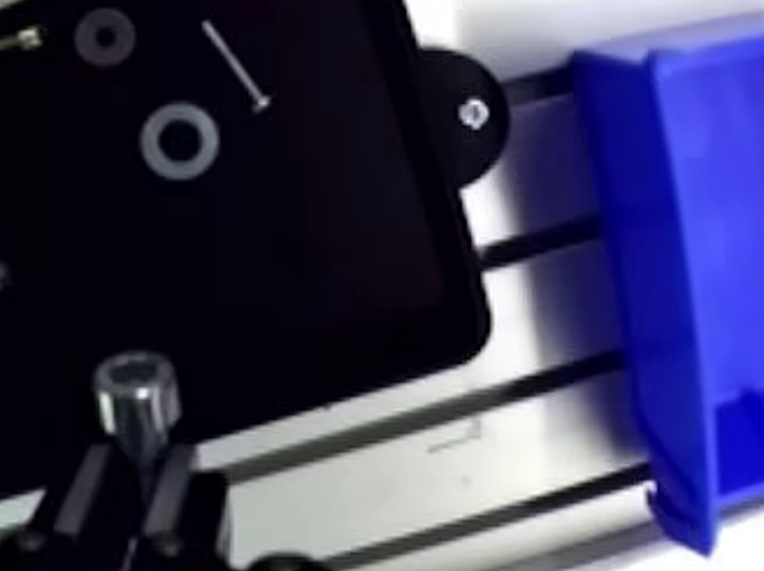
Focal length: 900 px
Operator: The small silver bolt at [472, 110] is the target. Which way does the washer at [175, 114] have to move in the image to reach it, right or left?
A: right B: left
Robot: A
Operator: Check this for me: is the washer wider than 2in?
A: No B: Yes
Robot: A
